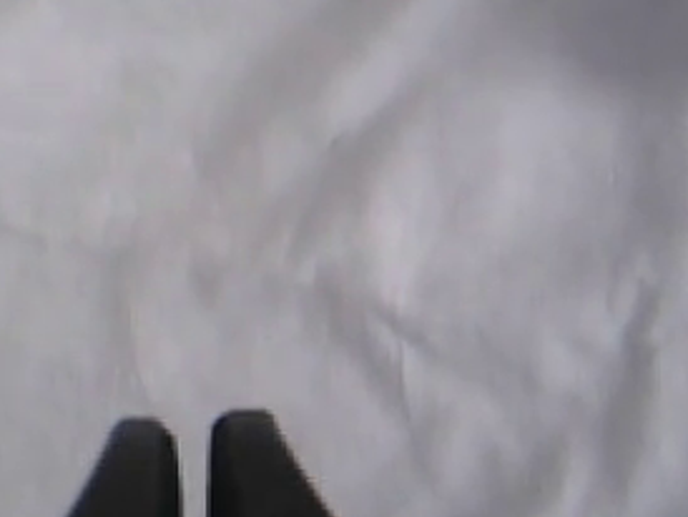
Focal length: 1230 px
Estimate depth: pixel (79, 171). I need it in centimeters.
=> 26.5 cm
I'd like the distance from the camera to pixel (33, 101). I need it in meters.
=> 0.269 m
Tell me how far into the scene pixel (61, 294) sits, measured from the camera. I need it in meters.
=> 0.269 m
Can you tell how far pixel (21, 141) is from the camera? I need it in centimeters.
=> 27.1 cm
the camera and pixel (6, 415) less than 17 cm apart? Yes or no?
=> No
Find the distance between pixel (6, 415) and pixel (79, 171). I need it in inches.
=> 2.3 in
